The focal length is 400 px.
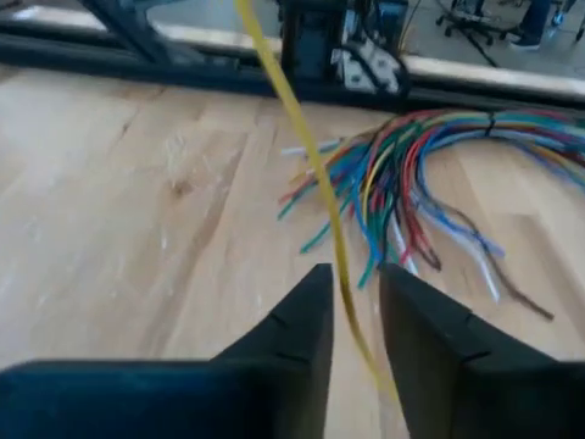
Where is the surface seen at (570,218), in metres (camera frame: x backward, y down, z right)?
(-0.265, 0.000, 0.198)

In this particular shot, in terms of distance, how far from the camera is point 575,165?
0.31 metres

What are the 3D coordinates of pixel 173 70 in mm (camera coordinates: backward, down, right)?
(-365, -136, -107)

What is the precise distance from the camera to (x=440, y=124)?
1.048 ft

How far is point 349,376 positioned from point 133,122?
0.26m

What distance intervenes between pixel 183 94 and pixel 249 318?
25.0cm

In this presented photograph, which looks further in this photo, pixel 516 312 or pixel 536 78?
pixel 536 78

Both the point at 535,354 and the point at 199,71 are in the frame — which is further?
the point at 199,71

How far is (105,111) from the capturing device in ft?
1.08

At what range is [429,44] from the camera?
10.307 ft

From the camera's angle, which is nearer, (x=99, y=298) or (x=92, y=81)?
(x=99, y=298)

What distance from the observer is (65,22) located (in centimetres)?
43.2

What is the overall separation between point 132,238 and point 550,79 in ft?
1.73

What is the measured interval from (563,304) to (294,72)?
283mm

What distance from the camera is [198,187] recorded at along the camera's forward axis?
0.26 metres

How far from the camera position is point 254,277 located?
0.677 ft

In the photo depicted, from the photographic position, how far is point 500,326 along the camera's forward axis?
0.632 feet
